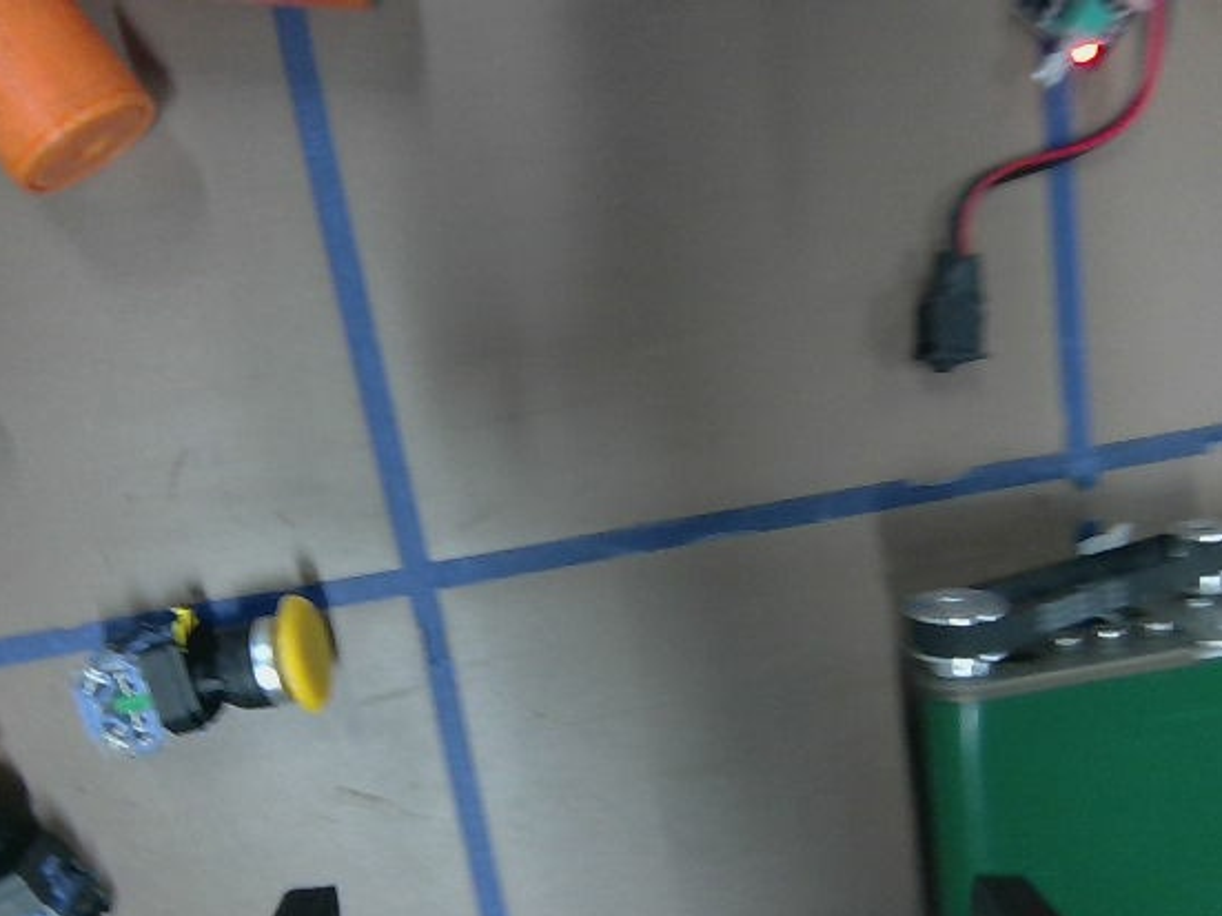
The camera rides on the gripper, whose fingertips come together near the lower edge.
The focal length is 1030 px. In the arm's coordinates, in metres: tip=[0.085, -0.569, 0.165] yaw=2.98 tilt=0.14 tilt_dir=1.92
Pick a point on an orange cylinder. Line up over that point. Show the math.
Orange cylinder: at (25, 67)
Spot straight below the gripper: (567, 575)
Gap right in the image: about -0.138 m
Gap up in the image: about 0.153 m
Image right, in the arm's axes = (cos(yaw), sin(yaw)) = (cos(2.98), sin(2.98)) = (-0.987, 0.161)
Image up, in the arm's axes = (-sin(yaw), cos(yaw)) = (-0.161, -0.987)
Move = gap right * image right + gap up * image up = -0.138 * (-0.987, 0.161) + 0.153 * (-0.161, -0.987) = (0.112, -0.173) m
New position = tip + move = (0.085, -0.569) + (0.112, -0.173) = (0.197, -0.742) m
Distance to move = sqrt(0.112^2 + (-0.173)^2) = 0.206 m
Lined up already (within 0.02 m)? 0.206 >= 0.02, so no
